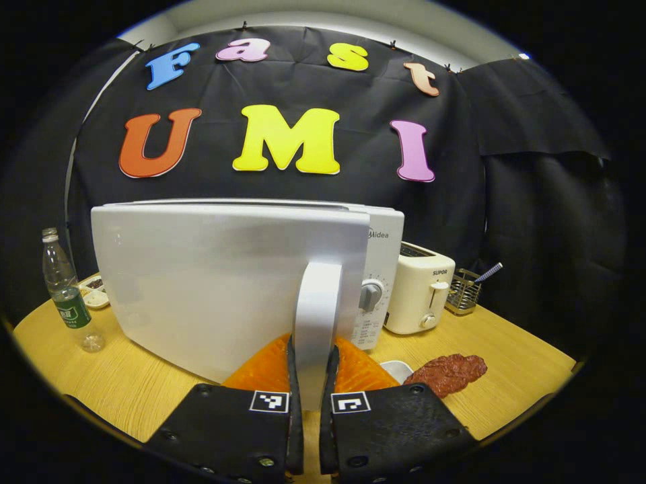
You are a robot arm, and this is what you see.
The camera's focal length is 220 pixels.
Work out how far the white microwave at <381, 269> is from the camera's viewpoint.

about 0.241 meters

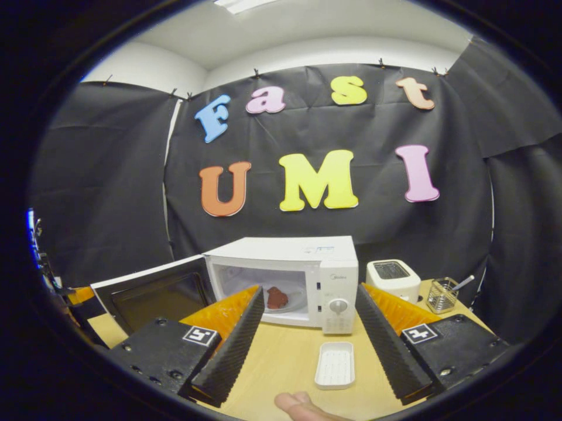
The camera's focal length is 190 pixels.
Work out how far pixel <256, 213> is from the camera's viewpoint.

about 0.929 meters

